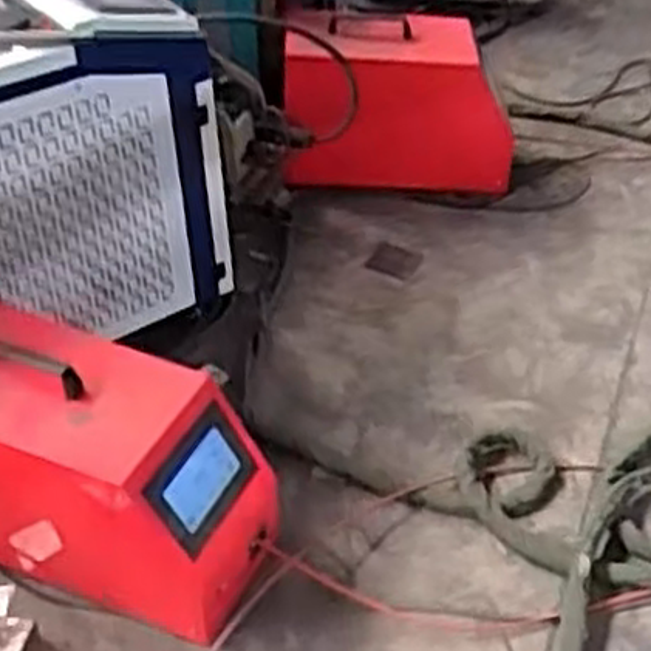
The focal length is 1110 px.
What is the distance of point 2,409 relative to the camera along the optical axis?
1761mm

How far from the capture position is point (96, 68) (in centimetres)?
192.6

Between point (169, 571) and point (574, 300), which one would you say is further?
point (574, 300)

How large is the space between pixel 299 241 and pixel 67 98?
83.5 centimetres

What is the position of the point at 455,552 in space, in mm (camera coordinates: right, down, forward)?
(227, 397, 1919)

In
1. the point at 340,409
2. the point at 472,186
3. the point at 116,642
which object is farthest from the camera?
the point at 472,186

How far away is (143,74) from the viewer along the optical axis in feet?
6.43

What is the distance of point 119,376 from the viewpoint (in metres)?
1.77

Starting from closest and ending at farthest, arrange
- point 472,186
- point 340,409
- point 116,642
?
point 116,642, point 340,409, point 472,186

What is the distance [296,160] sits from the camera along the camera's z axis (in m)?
2.75

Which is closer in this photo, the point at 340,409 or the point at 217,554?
the point at 217,554

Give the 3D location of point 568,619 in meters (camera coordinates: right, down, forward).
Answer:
(0.407, 0.493, 1.820)

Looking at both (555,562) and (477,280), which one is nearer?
(555,562)

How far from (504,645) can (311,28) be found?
149.2cm

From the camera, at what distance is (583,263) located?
252.4 centimetres

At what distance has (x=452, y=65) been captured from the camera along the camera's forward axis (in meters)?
2.61

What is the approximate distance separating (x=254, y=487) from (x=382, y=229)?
1.03 meters

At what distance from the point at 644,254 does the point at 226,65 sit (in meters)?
1.04

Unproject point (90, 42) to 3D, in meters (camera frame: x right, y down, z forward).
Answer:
(-0.383, -0.465, 1.903)

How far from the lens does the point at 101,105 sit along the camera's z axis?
1981mm

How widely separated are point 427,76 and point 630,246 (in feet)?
2.05

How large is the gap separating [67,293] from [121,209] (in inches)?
7.52

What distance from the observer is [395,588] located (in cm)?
188.9
